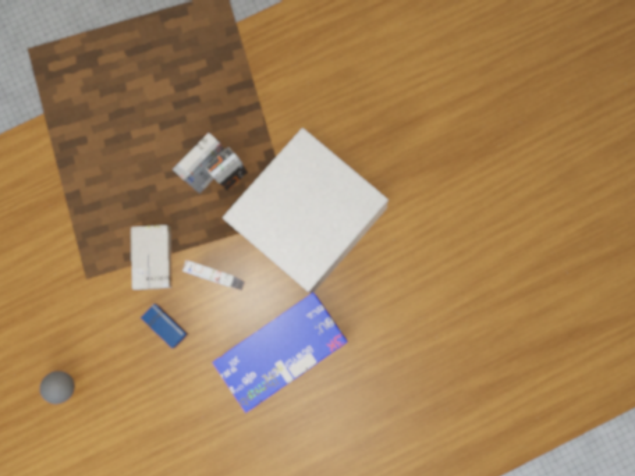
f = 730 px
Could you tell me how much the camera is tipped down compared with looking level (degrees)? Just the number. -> 81
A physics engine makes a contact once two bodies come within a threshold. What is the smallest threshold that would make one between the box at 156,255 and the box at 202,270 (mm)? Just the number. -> 36
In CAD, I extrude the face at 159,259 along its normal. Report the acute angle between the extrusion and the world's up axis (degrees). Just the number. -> 0
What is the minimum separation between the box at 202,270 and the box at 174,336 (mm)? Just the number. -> 64
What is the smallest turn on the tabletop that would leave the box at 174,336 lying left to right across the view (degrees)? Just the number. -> 43
